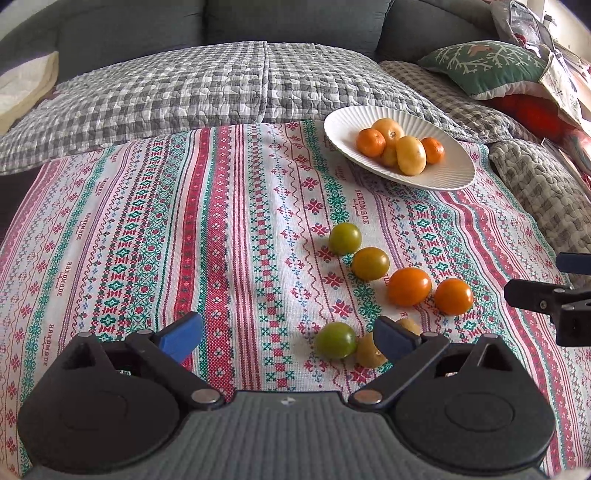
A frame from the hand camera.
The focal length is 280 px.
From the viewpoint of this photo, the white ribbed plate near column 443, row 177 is 30 cm away.
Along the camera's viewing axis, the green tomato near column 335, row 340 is 18 cm out.
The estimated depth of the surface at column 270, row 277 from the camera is 22 cm.
